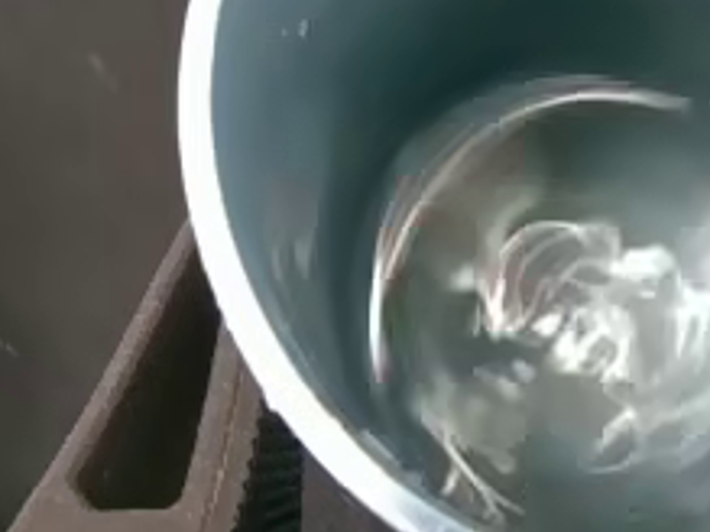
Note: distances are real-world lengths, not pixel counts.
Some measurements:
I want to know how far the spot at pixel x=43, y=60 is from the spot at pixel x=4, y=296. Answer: In the real scene, the spot at pixel x=43, y=60 and the spot at pixel x=4, y=296 are separated by 4.5 cm, point to point.
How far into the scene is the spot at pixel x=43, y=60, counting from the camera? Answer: In this image, the depth of the spot at pixel x=43, y=60 is roughly 20.8 cm.
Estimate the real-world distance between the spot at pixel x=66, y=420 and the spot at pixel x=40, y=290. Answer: Measured point to point, the spot at pixel x=66, y=420 and the spot at pixel x=40, y=290 are 2.4 cm apart.
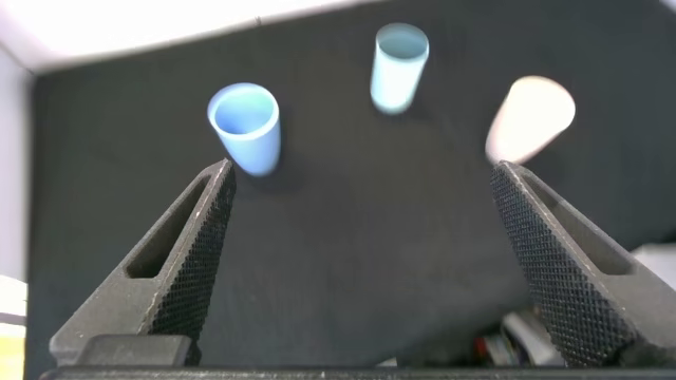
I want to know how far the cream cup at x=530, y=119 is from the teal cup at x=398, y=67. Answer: In the real scene, the cream cup at x=530, y=119 and the teal cup at x=398, y=67 are separated by 17.3 cm, point to point.
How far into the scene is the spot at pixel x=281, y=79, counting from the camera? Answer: In this image, the depth of the spot at pixel x=281, y=79 is roughly 55.1 cm.
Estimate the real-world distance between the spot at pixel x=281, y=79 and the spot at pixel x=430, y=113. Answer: Measured point to point, the spot at pixel x=281, y=79 and the spot at pixel x=430, y=113 are 24.2 cm apart.
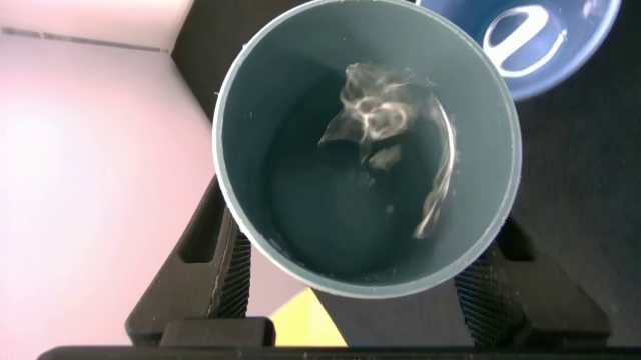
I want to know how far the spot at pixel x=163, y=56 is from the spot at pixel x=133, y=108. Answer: In the real scene, the spot at pixel x=163, y=56 and the spot at pixel x=133, y=108 are separated by 11.3 cm, point to point.
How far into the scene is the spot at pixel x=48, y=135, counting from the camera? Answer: In this image, the depth of the spot at pixel x=48, y=135 is roughly 31.1 cm.
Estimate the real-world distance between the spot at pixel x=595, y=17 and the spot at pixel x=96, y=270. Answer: Measured point to point, the spot at pixel x=595, y=17 and the spot at pixel x=96, y=270 are 36.8 cm apart.
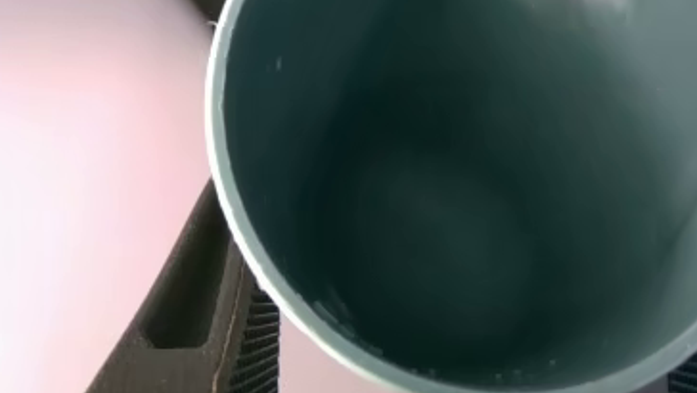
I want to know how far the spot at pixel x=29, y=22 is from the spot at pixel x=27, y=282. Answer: In the real scene, the spot at pixel x=29, y=22 and the spot at pixel x=27, y=282 are separated by 16.6 cm, point to point.
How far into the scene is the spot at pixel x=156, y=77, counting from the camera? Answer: In this image, the depth of the spot at pixel x=156, y=77 is roughly 40.8 cm.
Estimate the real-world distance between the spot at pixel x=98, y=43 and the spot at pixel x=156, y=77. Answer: Measured point to point, the spot at pixel x=98, y=43 and the spot at pixel x=156, y=77 are 4.0 cm apart.
